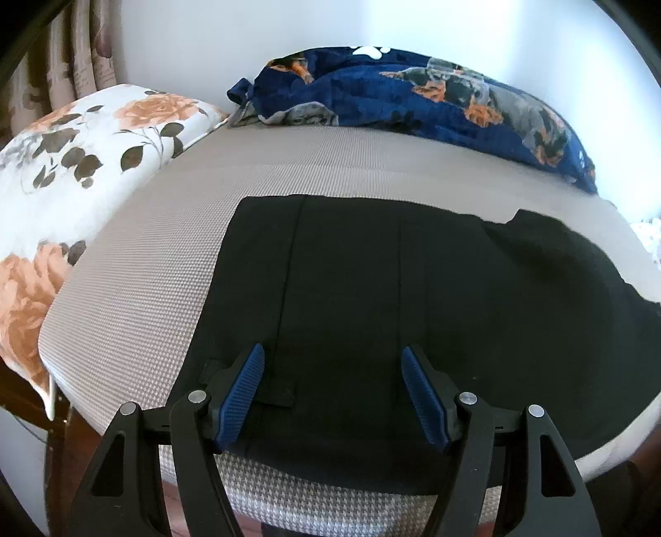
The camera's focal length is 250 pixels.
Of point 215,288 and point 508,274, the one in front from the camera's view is point 215,288.
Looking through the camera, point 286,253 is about 0.15 metres away.
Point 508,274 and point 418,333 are 0.10 metres apart.
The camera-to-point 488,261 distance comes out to 0.16 metres.
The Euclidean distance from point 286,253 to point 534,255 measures 0.20 metres.
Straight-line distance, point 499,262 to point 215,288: 0.20 metres.
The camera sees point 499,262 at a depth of 0.16 metres.
